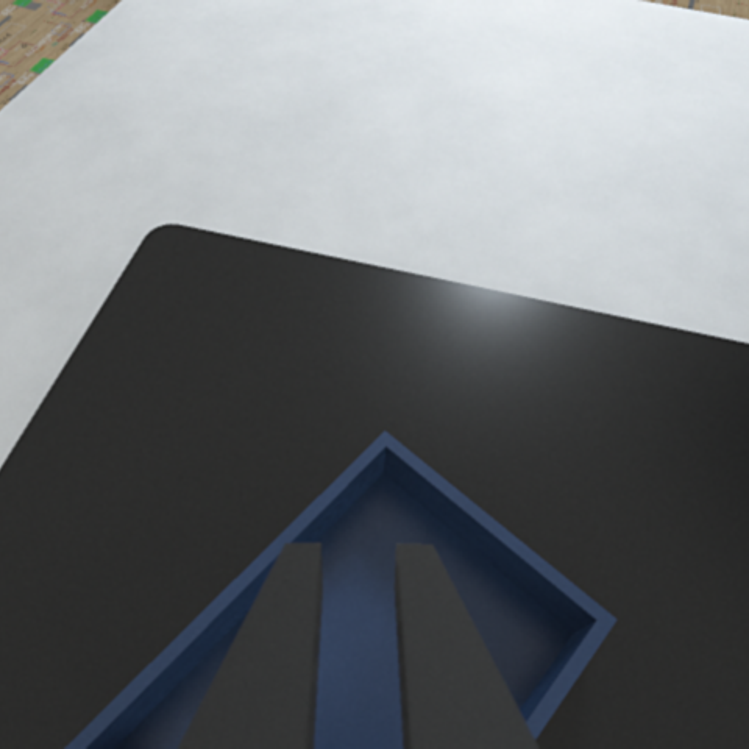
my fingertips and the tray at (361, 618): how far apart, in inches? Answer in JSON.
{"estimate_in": 5.9}
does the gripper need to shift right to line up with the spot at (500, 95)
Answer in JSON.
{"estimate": true}
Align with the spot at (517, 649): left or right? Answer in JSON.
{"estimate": "right"}
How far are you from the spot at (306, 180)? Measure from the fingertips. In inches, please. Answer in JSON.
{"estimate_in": 12.4}
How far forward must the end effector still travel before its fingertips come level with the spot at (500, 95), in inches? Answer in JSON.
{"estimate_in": 15.3}
